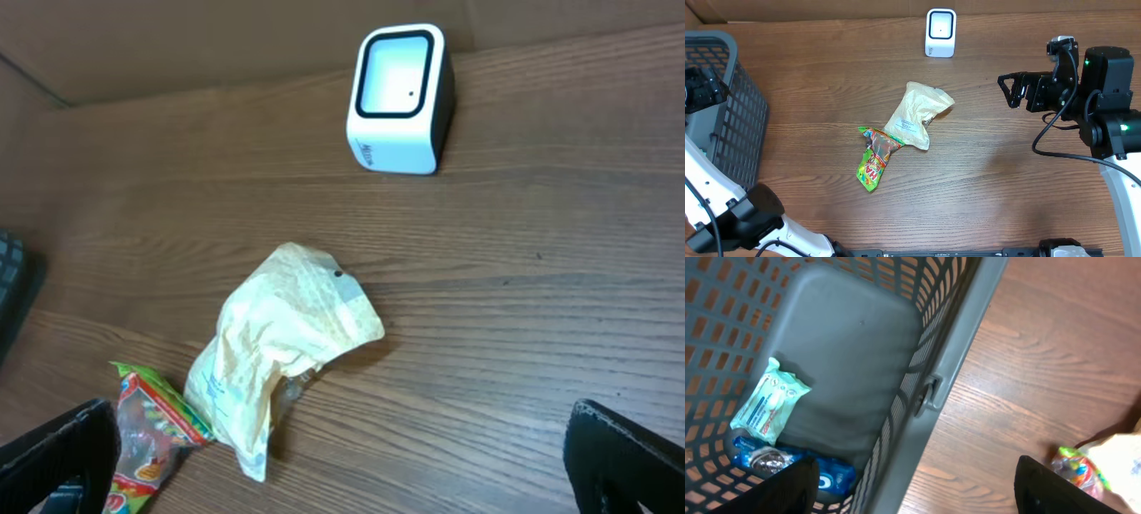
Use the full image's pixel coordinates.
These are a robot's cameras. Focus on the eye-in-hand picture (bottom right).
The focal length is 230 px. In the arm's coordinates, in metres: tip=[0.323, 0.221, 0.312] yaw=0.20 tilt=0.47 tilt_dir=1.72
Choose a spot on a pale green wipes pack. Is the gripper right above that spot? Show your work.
Pale green wipes pack: at (768, 403)
Going straight down, the gripper lands at: (910, 444)
Offset right in the picture: about -0.212 m
Offset up in the picture: about 0.009 m
Picture right, in the arm's axes = (cos(yaw), sin(yaw)) = (cos(0.20), sin(0.20)) = (0.980, 0.199)
Picture up, in the arm's axes = (-sin(yaw), cos(yaw)) = (-0.199, 0.980)
Move = offset right * picture right + offset up * picture up = -0.212 * (0.980, 0.199) + 0.009 * (-0.199, 0.980) = (-0.210, -0.033) m
New position = tip + move = (0.323, 0.221) + (-0.210, -0.033) = (0.113, 0.188) m
Length of the move = sqrt((-0.210)^2 + (-0.033)^2) = 0.213 m
Lined up (within 0.02 m)? 0.213 >= 0.02, so no
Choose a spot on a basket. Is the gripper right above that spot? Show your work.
Basket: at (956, 335)
Going straight down, the gripper lands at: (910, 444)
Offset right in the picture: about 0.025 m
Offset up in the picture: about 0.063 m
Picture right, in the arm's axes = (cos(yaw), sin(yaw)) = (cos(0.20), sin(0.20)) = (0.980, 0.199)
Picture up, in the arm's axes = (-sin(yaw), cos(yaw)) = (-0.199, 0.980)
Move = offset right * picture right + offset up * picture up = 0.025 * (0.980, 0.199) + 0.063 * (-0.199, 0.980) = (0.012, 0.067) m
New position = tip + move = (0.323, 0.221) + (0.012, 0.067) = (0.335, 0.288) m
Length of the move = sqrt(0.012^2 + 0.067^2) = 0.068 m
Lined up (within 0.02 m)? 0.068 >= 0.02, so no
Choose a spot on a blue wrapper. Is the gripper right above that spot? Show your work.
Blue wrapper: at (833, 475)
Going straight down, the gripper lands at: (910, 444)
Offset right in the picture: about -0.114 m
Offset up in the picture: about -0.099 m
Picture right, in the arm's axes = (cos(yaw), sin(yaw)) = (cos(0.20), sin(0.20)) = (0.980, 0.199)
Picture up, in the arm's axes = (-sin(yaw), cos(yaw)) = (-0.199, 0.980)
Move = offset right * picture right + offset up * picture up = -0.114 * (0.980, 0.199) + (-0.099) * (-0.199, 0.980) = (-0.092, -0.120) m
New position = tip + move = (0.323, 0.221) + (-0.092, -0.120) = (0.231, 0.101) m
Length of the move = sqrt((-0.092)^2 + (-0.120)^2) = 0.151 m
Lined up (within 0.02 m)? 0.151 >= 0.02, so no
